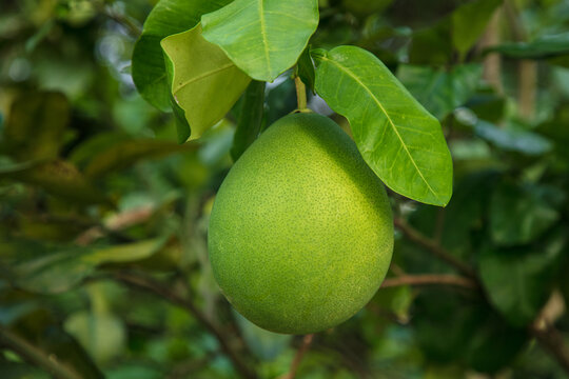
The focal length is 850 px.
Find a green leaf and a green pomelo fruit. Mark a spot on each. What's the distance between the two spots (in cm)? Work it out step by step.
Green leaf: pixel (387, 124), depth: about 59.4 cm
Green pomelo fruit: pixel (300, 227), depth: about 59.3 cm
Offset in the image plane: about 9.5 cm
Depth offset = 59.4 - 59.3 = 0.1 cm
Distance = sqrt(offset in the image plane^2 + depth offset^2) = sqrt(9.5^2 + 0.1^2) = 9.5 cm
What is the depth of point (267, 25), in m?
0.557
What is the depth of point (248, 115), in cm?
70.6
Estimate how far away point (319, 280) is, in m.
0.599
